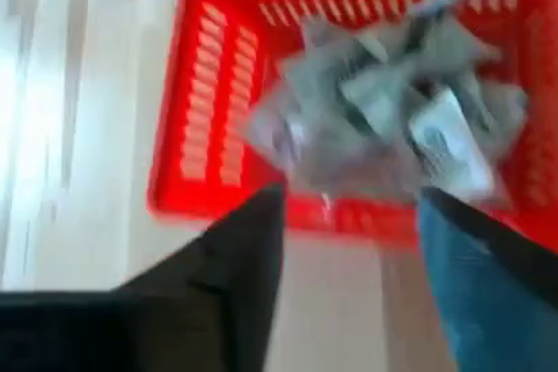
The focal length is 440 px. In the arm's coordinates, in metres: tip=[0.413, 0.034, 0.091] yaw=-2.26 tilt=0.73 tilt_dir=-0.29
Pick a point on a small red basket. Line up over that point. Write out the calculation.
Small red basket: pixel (207, 88)
Going straight down, the gripper lands at: (390, 225)
Error right in the picture ≈ -0.076 m
Error up in the picture ≈ 0.061 m
Picture right, in the arm's axes = (cos(yaw), sin(yaw)) = (cos(-2.26), sin(-2.26)) = (-0.636, -0.772)
Picture up, in the arm's axes = (-sin(yaw), cos(yaw)) = (0.772, -0.636)
Move = error right × picture right + error up × picture up = -0.076 × (-0.636, -0.772) + 0.061 × (0.772, -0.636) = (0.095, 0.020) m
Target = tip + move = (0.413, 0.034) + (0.095, 0.020) = (0.508, 0.054) m
Length of the move = √(0.095² + 0.020²) = 0.097 m
Already lined up (within 0.02 m)? 0.097 ≥ 0.02, so no
